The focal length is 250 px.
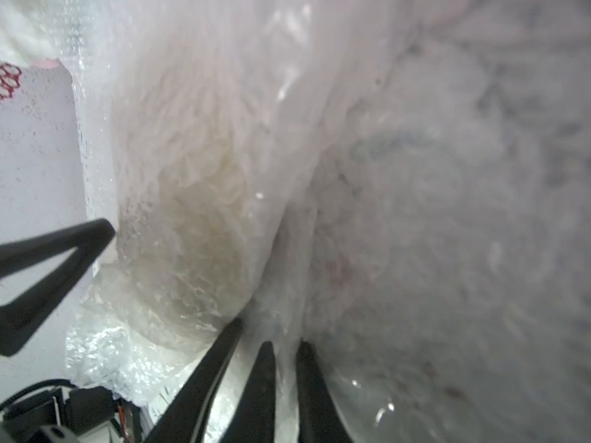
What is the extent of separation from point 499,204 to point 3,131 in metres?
0.79

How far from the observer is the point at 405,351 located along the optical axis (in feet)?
0.23

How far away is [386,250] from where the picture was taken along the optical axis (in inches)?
2.80

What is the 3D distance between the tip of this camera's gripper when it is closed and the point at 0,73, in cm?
77.6

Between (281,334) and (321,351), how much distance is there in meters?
0.02

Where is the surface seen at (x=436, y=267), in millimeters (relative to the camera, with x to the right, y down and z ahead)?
(35, 10, 63)

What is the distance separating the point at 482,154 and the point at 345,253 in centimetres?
4.2

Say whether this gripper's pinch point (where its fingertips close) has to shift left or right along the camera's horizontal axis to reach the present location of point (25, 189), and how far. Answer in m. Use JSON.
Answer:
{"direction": "left", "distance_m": 0.585}

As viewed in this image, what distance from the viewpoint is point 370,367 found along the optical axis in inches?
3.12

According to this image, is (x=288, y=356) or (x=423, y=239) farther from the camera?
(x=288, y=356)

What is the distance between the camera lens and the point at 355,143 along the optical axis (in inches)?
2.89

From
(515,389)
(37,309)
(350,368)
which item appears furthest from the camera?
(37,309)

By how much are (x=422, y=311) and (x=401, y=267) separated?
0.037 feet

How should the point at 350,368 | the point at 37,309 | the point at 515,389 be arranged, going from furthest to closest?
the point at 37,309, the point at 350,368, the point at 515,389

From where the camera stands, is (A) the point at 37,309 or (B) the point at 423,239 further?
(A) the point at 37,309

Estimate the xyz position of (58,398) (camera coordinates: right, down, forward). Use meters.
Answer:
(-0.333, 0.232, 0.335)

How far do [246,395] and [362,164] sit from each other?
69mm

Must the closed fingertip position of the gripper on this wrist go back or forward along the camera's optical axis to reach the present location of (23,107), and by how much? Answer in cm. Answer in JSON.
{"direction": "forward", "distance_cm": 40.0}

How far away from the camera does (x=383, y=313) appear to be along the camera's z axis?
7.4 centimetres

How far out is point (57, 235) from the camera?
12.6 centimetres

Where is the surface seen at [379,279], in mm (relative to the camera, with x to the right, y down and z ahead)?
(24, 16, 74)

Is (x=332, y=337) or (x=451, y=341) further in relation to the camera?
(x=332, y=337)

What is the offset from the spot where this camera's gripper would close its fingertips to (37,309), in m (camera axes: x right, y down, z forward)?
(-0.131, -0.007, 0.027)

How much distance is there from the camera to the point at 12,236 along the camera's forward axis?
1.650ft

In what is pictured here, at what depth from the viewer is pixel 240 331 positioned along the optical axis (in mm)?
104

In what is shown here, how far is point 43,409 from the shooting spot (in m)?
0.31
